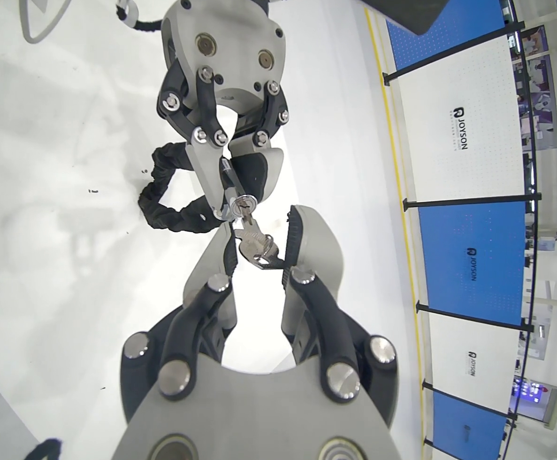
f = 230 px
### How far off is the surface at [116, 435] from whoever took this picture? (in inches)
Depth: 13.5 inches.

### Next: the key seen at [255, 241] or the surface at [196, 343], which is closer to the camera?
the surface at [196, 343]

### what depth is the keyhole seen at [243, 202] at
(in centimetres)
I'd estimate 14.9 centimetres.

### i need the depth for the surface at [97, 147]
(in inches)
12.4 inches.

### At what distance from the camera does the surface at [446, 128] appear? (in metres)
That's 2.307 metres.

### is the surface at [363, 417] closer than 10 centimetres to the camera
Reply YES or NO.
YES

